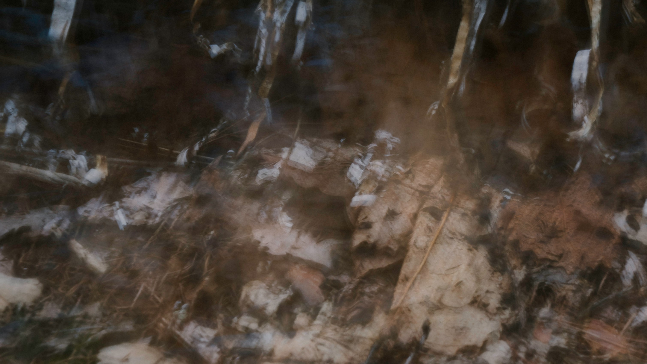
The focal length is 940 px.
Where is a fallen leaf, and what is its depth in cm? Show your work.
Pixel: (449, 283)
Opposite edges: (446, 208), (452, 355)
Span in pixels = √((452 − 446)² + (355 − 208)²) = 147 px
True span ≈ 9.5 cm
Depth = focal length × true span ÷ span in pixels = 940 × 9.5 ÷ 147 = 60.7 cm
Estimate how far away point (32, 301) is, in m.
0.580
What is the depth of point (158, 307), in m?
0.586
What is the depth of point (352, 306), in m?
0.598
